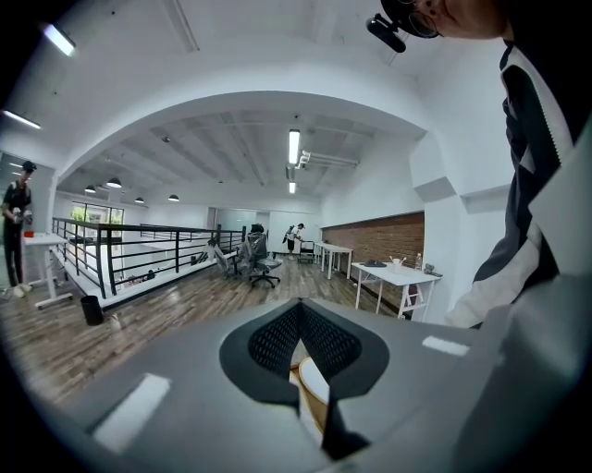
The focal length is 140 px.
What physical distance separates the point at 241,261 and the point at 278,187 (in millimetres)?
3738

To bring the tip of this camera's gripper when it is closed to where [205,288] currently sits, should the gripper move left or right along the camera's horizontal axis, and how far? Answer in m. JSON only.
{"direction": "left", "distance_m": 1.603}

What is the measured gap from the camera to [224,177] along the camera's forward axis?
5.128m

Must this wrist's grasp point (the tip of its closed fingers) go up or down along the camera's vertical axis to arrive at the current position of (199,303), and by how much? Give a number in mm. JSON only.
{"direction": "down", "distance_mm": 947}

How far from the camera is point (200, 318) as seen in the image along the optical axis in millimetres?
1274

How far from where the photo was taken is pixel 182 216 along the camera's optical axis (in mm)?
4516

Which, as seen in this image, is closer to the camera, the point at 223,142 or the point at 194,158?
the point at 223,142

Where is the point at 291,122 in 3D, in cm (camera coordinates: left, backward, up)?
(12.0, -232.8, 215.7)

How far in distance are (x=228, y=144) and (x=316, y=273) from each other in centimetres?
436.4

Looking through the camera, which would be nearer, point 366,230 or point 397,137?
point 397,137

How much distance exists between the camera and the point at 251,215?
5.548 meters

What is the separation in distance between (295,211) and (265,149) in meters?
2.704

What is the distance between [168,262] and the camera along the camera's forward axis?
7.254ft

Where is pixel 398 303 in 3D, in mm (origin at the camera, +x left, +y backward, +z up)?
(-1422, -1601, -1020)

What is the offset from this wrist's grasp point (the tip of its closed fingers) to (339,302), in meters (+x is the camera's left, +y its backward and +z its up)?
(-0.647, -1.928, -1.078)

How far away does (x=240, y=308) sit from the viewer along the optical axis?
66.07 inches

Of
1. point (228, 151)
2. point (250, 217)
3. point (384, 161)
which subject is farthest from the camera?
point (250, 217)

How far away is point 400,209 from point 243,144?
3.812 m

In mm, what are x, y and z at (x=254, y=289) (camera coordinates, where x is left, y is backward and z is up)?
(779, -2356, -1048)

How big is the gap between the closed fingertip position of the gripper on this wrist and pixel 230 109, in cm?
153.5

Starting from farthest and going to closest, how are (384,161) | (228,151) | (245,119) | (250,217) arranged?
(250,217), (228,151), (245,119), (384,161)

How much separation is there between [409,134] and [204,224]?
6.009m

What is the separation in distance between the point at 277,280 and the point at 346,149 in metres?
3.410

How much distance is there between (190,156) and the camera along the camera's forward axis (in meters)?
3.598

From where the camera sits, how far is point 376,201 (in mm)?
2177

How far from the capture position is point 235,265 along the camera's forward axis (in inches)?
104.63

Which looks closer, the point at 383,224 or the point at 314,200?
the point at 383,224
